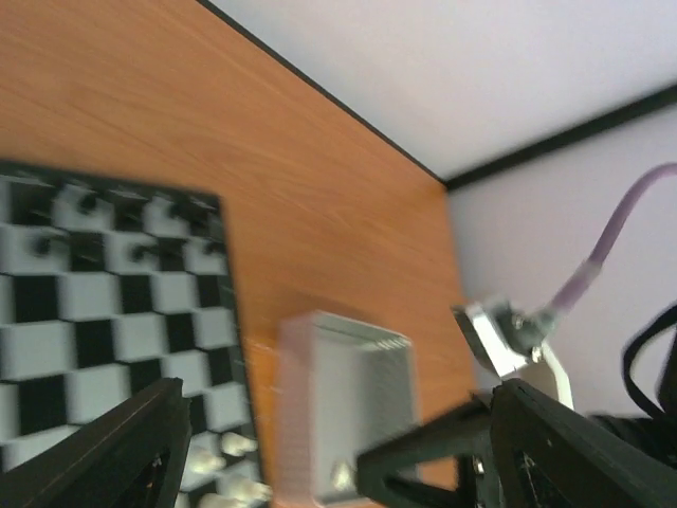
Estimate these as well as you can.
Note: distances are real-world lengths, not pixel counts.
(1) Measure how far the spot at [331, 64] and the spot at [424, 239] are from each other. Tell me briefly.
Solution: Estimated: 335 mm.
(2) Measure how far the spot at [284, 369] and the spot at [527, 363] are from each other. Tell me briefly.
Solution: Estimated: 252 mm.
(3) Measure how far the spot at [170, 214] and the spot at [480, 215] are from each other. Tell me briefly.
Solution: Estimated: 713 mm.
(4) Depth of the spot at [527, 363] from the viewer? Tell me briefly.
Solution: 208 mm or so.
(5) distance from camera to the spot at [284, 369]? Tell me briefly.
Solution: 404 mm or so.
(6) The spot at [331, 64] and the spot at [170, 214]: which one is nearer to the camera? Answer in a sentence.
Solution: The spot at [170, 214] is nearer the lens.
(7) What's the range from the camera to the spot at [424, 239]? Tell me briefly.
Solution: Around 748 mm.
